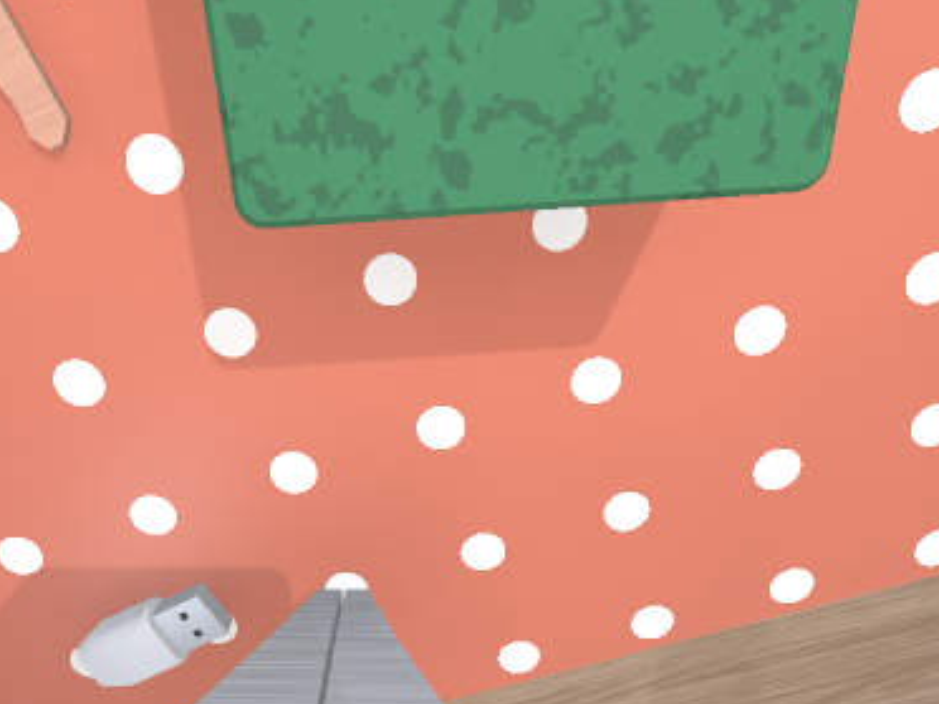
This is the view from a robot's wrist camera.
Q: Say whether the plug is left of the gripper.
A: yes
Q: How far left/right must the TCP travel to sit in line with pixel (892, 374)?
A: The left/right displacement of pixel (892, 374) relative to the tool tip is 11.0 cm right.
Q: how much sideways and how much vertical for the gripper to target pixel (200, 87)
A: Centering the claw on pixel (200, 87) means moving it 2.1 cm left and 10.1 cm up.
Q: In the approach direction, what's the distance between the fingertips and pixel (200, 87)?
A: Measured along the approach axis, the fingertips are short of pixel (200, 87) by 1.0 cm.
Q: In the approach direction, what's the distance between the fingertips and pixel (892, 374)?
A: Along the tool axis, pixel (892, 374) sits beyond the tool tip by 1.0 cm.
Q: Vertical offset of the plug w.r.t. gripper axis, tool frame.
A: From the hand camera's perspective, the plug is offset from the gripper centerline by 0.6 cm down.
